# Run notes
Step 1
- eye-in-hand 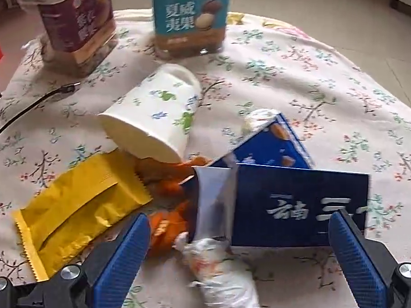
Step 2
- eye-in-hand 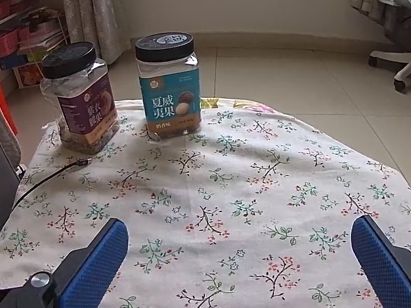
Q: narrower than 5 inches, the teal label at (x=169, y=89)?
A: Yes
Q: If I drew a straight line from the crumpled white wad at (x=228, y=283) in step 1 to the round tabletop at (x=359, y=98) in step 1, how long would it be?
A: 10.7 inches
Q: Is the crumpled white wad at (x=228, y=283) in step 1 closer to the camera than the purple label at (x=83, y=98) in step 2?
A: Yes
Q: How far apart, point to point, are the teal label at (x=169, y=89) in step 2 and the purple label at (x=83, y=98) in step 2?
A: 5.3 inches
